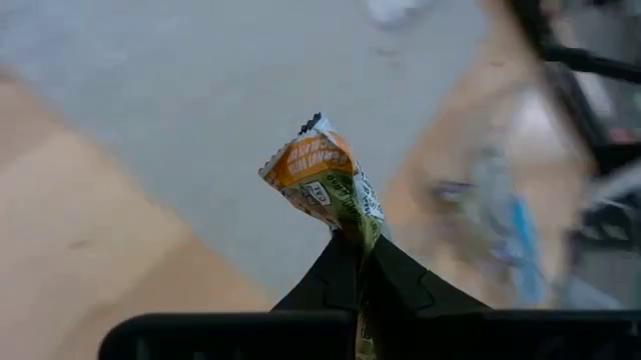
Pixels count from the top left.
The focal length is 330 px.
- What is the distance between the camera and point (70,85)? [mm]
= 193
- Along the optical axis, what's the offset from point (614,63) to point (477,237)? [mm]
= -160
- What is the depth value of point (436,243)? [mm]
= 336
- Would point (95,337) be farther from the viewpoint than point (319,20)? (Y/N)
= N
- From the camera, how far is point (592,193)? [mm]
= 559
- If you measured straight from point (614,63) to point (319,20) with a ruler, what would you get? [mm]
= 515
